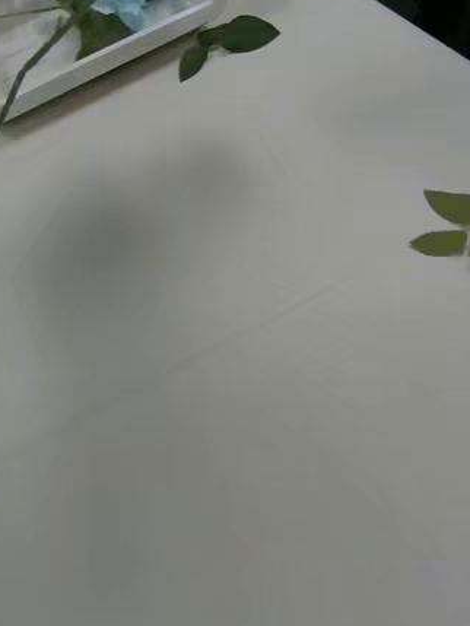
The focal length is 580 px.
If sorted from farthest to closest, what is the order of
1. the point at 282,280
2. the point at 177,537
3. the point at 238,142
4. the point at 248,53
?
the point at 248,53
the point at 238,142
the point at 282,280
the point at 177,537

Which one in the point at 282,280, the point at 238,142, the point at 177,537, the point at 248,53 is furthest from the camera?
the point at 248,53

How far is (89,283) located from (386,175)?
0.981 ft

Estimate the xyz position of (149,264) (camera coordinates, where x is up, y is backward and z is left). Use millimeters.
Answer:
(45, -554, 81)

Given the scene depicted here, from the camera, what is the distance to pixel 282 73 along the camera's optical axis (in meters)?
0.697

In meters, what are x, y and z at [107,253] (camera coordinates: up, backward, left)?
(0.058, -0.576, 0.126)

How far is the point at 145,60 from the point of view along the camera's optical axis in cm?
78.4

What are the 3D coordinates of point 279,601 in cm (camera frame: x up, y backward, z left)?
(-18.3, -34.6, -2.8)

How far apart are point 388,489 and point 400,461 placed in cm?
2.2

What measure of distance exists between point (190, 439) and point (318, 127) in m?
0.368

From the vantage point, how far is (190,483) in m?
0.409

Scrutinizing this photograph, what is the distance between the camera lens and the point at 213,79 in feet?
2.366

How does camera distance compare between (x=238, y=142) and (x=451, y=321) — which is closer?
(x=451, y=321)

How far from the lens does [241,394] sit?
0.445 meters

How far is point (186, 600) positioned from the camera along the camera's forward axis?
0.358 metres

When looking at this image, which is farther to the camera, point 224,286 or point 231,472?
point 224,286

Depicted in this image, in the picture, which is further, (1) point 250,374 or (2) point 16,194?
(2) point 16,194

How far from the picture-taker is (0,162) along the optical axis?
28.17 inches

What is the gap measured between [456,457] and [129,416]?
0.246 metres

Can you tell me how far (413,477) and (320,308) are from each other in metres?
0.161

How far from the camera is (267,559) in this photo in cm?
36.4

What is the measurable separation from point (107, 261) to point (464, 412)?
13.94 inches

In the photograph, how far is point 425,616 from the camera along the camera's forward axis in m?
0.324
